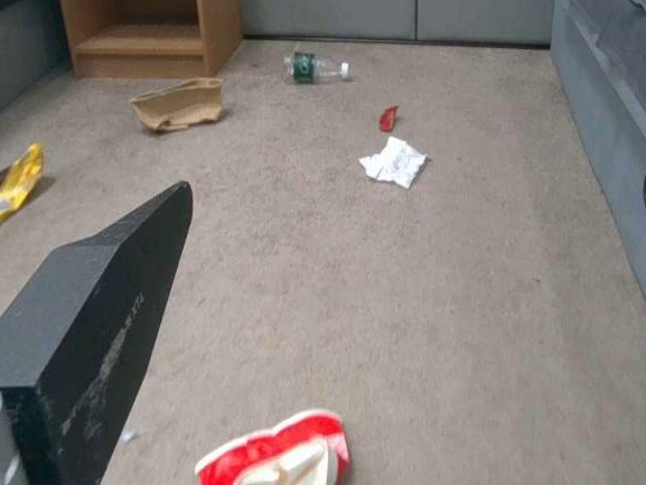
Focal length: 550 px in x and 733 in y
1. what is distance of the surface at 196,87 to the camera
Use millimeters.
The surface at 196,87 sits about 1252 mm away.
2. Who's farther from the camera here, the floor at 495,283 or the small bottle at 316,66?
The small bottle is the farther one.
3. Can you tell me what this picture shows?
A dark gripper finger reaches over a greyish-beige carpet scattered with litter, including a clear plastic bottle, a crumpled white paper, a brown paper item and a crushed red-and-white item, with a wooden cabinet in the background.
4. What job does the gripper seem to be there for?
It looks like it is there to pick up litter from the floor.
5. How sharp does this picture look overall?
Slightly soft and a bit blurry
